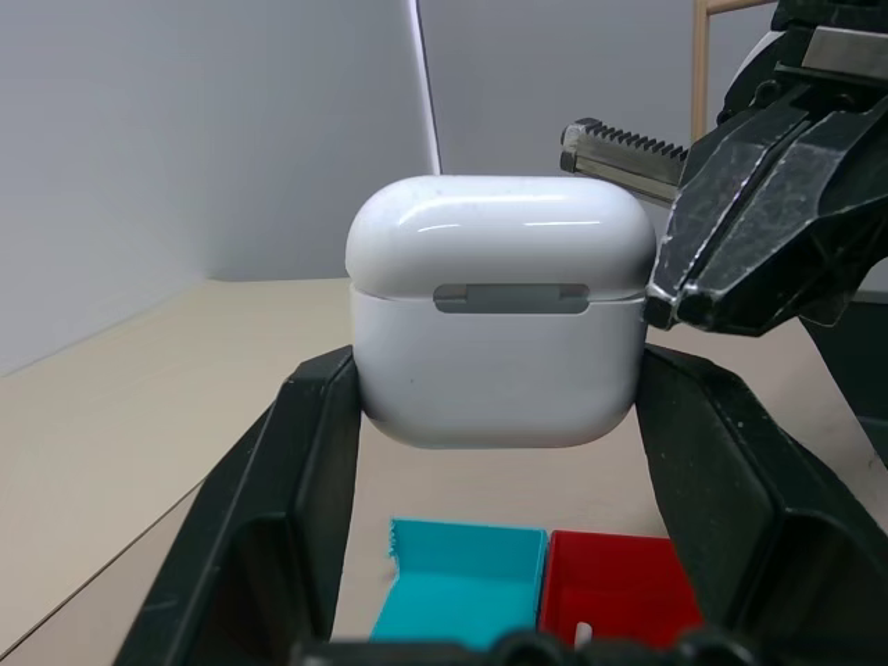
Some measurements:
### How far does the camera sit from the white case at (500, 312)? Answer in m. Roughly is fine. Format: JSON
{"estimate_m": 0.08}

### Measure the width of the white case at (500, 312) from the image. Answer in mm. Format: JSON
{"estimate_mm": 44}

